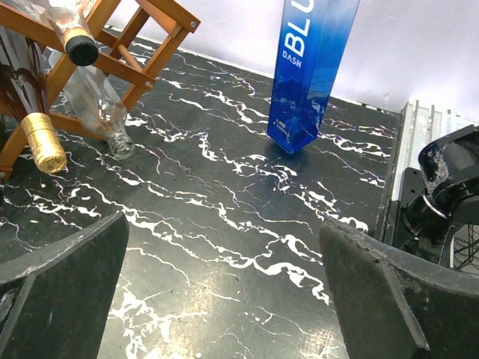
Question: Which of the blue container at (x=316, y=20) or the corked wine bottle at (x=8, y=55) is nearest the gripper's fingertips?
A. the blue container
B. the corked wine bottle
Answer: A. the blue container

